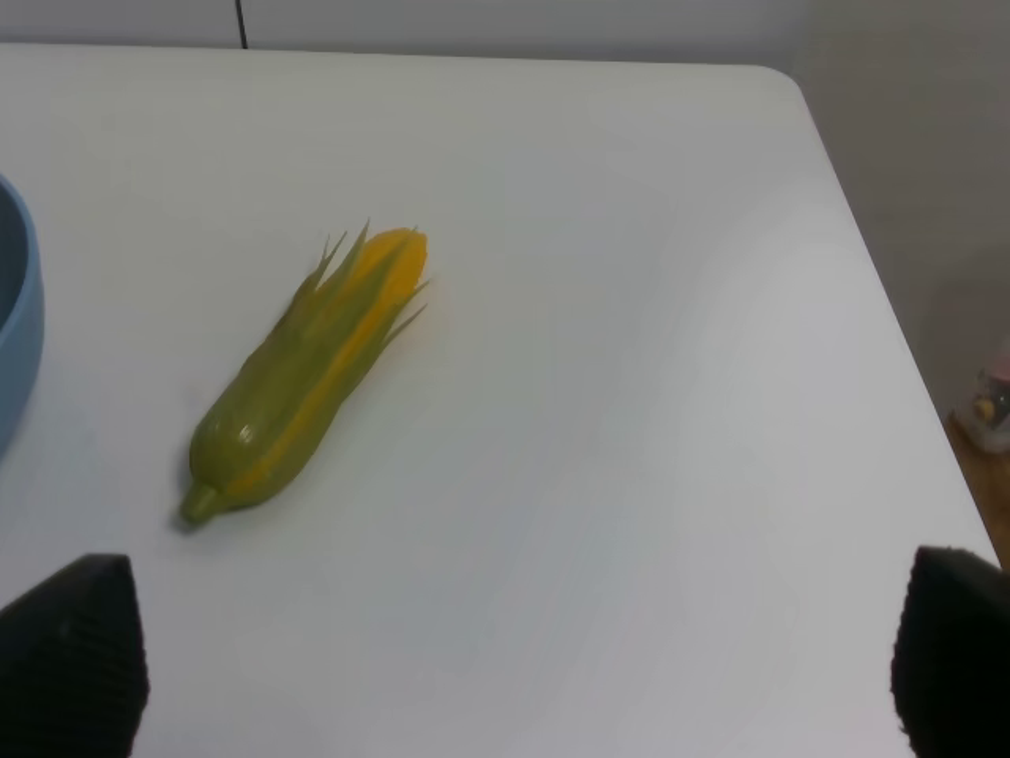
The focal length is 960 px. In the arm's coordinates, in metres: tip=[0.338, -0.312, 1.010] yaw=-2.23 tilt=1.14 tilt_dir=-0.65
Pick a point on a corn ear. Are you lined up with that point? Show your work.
Corn ear: at (308, 376)
Spot straight below the gripper: below the picture
Gap right in the picture ≈ -0.088 m
Gap up in the picture ≈ 0.248 m
Picture right, in the arm's axes = (cos(yaw), sin(yaw)) = (cos(-2.23), sin(-2.23)) = (-0.612, -0.790)
Picture up, in the arm's axes = (-sin(yaw), cos(yaw)) = (0.790, -0.612)
Move = gap right × picture right + gap up × picture up = -0.088 × (-0.612, -0.790) + 0.248 × (0.790, -0.612) = (0.250, -0.082) m
Goal = tip + move = (0.338, -0.312) + (0.250, -0.082) = (0.588, -0.394) m
Length of the move = √(0.250² + (-0.082)²) = 0.263 m
Lined up (within 0.02 m)? 0.263 ≥ 0.02, so no
